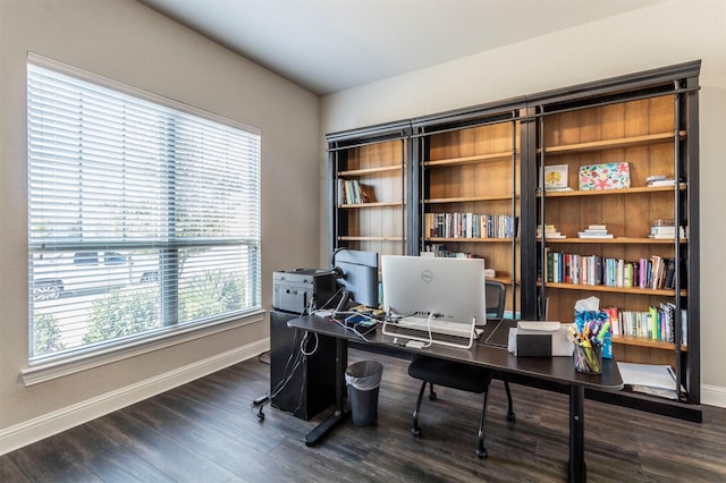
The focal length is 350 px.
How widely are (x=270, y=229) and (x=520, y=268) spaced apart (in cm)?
242

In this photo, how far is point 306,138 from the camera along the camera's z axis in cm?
408

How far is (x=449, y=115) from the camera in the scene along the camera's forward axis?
307cm

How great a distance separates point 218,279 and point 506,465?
2605mm

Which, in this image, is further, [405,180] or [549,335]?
[405,180]

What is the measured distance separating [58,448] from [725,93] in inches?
186

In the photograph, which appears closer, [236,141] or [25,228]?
[25,228]

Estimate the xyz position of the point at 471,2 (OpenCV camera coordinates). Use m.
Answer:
(0.78, -1.73, 2.50)

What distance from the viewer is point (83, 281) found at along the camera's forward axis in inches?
88.8

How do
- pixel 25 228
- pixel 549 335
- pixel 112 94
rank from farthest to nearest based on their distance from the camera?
pixel 112 94
pixel 25 228
pixel 549 335

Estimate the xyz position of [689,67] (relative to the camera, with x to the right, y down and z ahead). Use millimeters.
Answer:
(2038, -1088, 2156)

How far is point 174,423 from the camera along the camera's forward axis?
2.20 meters

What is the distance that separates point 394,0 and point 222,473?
315 cm

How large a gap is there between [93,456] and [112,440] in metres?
0.14

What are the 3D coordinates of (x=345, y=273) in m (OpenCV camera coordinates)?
(-0.11, 0.20, 2.18)

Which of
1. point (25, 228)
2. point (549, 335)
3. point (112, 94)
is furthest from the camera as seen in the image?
point (112, 94)

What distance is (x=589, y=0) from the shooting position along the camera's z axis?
2463 millimetres

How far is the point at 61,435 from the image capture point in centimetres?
208

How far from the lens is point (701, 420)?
2186mm

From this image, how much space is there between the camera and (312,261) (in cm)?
417

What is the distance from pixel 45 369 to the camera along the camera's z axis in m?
2.07

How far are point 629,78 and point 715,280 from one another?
1.50m

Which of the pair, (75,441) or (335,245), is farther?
(335,245)
